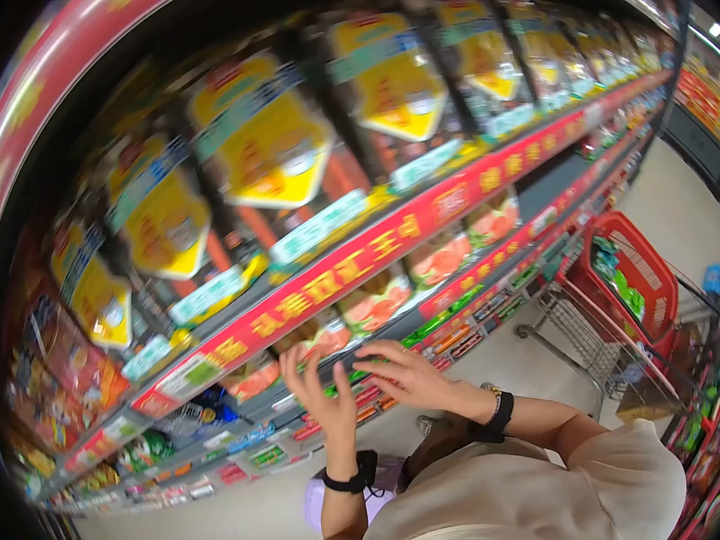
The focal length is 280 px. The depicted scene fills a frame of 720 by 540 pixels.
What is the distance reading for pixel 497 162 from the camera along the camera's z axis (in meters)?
0.24

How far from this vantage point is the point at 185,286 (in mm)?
203

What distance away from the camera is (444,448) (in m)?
0.42

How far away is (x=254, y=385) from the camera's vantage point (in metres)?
0.41

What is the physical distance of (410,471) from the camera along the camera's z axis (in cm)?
42.9

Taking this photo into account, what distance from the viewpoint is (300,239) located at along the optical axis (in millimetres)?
212

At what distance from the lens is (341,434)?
345 mm

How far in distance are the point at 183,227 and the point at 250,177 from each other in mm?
69

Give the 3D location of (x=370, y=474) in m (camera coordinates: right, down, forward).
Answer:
(0.011, 0.347, 0.376)

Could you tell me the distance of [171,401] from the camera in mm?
230

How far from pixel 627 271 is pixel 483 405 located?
894mm

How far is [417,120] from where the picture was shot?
20.5cm

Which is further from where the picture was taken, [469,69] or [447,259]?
[447,259]

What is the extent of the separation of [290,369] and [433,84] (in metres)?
0.39

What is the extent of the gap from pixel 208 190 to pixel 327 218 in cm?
9.8

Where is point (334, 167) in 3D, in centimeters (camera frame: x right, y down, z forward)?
(-2.0, -7.9, 20.3)

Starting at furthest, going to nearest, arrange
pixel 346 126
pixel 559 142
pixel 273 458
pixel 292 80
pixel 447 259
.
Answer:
pixel 273 458 → pixel 447 259 → pixel 559 142 → pixel 346 126 → pixel 292 80

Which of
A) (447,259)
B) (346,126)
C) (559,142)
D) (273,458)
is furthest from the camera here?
(273,458)

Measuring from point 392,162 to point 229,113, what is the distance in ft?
0.44

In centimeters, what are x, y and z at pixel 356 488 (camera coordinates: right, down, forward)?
(-1.1, 33.7, 33.1)

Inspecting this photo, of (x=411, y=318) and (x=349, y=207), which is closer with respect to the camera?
(x=349, y=207)

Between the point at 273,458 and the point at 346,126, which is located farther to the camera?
the point at 273,458

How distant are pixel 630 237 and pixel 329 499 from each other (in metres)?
1.13
